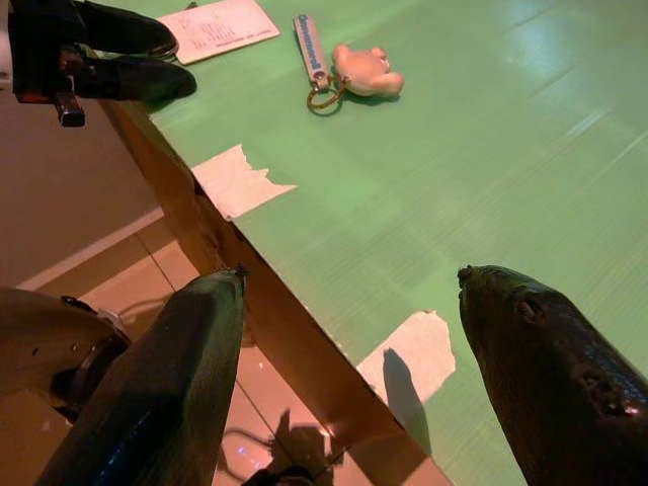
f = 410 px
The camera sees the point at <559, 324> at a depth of 2.6 in.
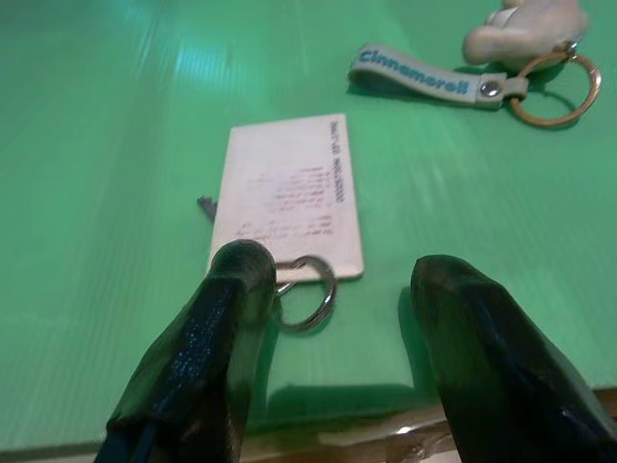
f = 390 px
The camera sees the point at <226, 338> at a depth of 2.6 in.
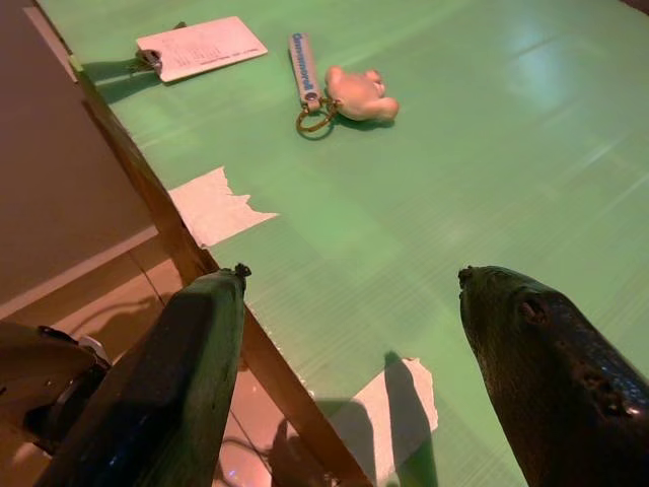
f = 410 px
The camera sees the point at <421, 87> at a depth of 11.6 in.
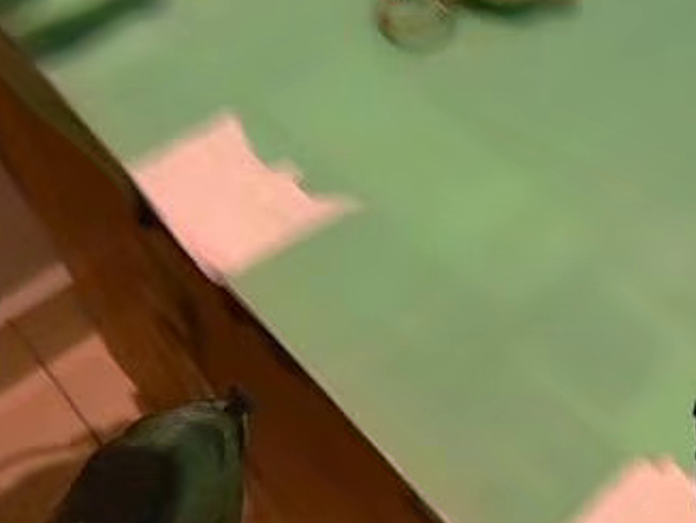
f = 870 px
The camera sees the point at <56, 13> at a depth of 11.2 in.
